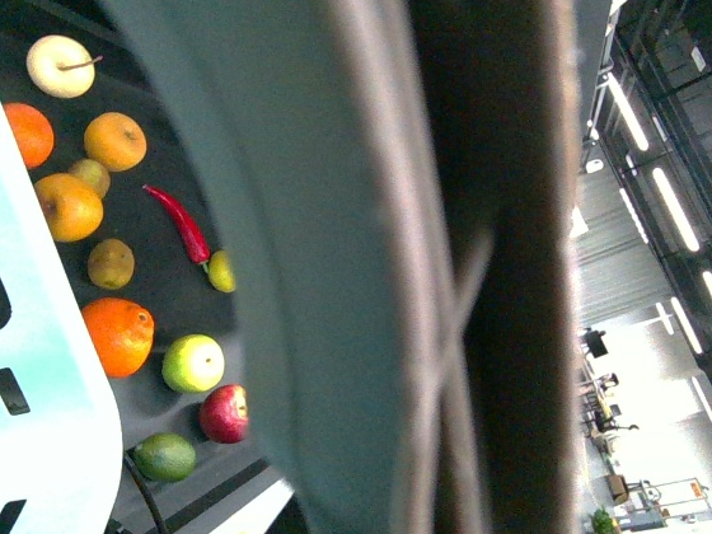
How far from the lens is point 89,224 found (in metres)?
0.59

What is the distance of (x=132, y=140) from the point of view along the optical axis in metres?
0.71

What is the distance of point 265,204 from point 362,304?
0.02 meters

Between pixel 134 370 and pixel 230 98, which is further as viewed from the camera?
pixel 134 370

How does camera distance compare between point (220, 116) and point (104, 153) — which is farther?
point (104, 153)

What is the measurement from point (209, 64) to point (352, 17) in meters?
0.02

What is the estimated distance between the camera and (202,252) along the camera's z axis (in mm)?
814

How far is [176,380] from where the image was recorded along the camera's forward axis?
0.67 meters

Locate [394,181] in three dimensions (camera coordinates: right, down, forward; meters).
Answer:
(0.005, -0.011, 0.067)

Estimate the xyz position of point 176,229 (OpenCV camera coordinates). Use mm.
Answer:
(-293, -61, 815)

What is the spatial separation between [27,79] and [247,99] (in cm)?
77.6

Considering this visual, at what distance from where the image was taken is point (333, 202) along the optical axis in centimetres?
6.8

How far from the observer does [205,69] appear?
0.07 metres

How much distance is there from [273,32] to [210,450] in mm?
732

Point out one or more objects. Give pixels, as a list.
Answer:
- handle (364,270)

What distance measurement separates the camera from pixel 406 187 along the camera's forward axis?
0.224ft

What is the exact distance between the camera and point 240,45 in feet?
0.22
